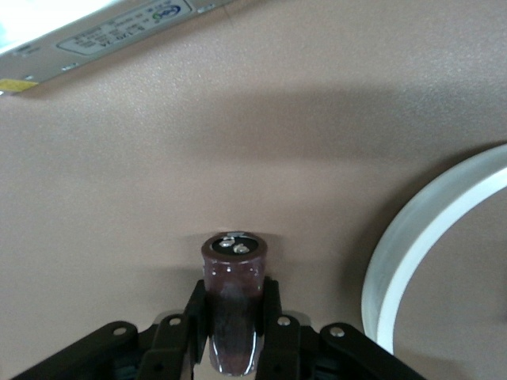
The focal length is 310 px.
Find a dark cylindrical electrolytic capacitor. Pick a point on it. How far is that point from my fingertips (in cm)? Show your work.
Where the fingertips would meet: pixel (236, 309), depth ≈ 16.4 cm
Dark cylindrical electrolytic capacitor: pixel (234, 255), depth ≈ 13.4 cm
Ahead = object depth - fingertip depth = 13.4 - 16.4 = -3.0 cm
Right of the fingertips ≈ 0.1 cm
Down from the fingertips ≈ -3.5 cm
Distance = √(ahead² + right² + down²) = √((-3.0)² + 0.1² + (-3.5)²) = 4.6 cm
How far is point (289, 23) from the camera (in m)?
0.13
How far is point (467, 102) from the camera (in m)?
0.13
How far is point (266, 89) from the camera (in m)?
0.13
